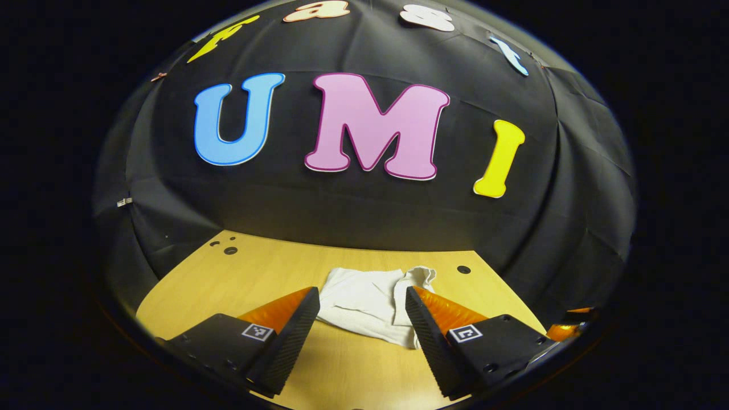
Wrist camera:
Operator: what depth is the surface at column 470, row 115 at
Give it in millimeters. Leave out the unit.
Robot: 381
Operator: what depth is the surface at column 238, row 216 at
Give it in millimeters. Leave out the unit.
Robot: 556
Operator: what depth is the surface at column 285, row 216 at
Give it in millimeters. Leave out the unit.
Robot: 551
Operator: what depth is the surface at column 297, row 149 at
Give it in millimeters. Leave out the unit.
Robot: 423
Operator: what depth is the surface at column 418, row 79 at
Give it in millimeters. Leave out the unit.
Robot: 333
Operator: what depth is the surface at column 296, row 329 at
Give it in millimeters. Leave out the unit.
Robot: 81
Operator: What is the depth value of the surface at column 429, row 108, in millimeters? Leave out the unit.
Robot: 373
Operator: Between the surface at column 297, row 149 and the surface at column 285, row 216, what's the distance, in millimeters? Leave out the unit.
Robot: 252
